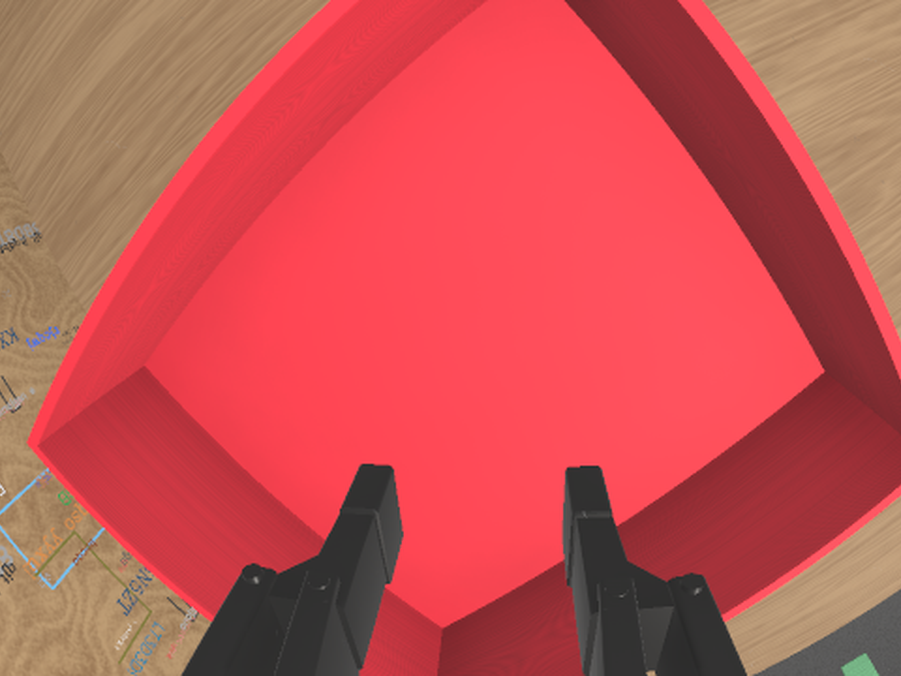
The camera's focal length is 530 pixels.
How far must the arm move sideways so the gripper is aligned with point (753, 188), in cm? right: 8.4 cm
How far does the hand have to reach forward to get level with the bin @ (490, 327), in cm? 8.1 cm
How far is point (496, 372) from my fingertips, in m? 0.081 m
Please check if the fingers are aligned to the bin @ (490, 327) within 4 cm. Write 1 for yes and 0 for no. 1
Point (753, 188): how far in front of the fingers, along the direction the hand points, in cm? 4.1 cm
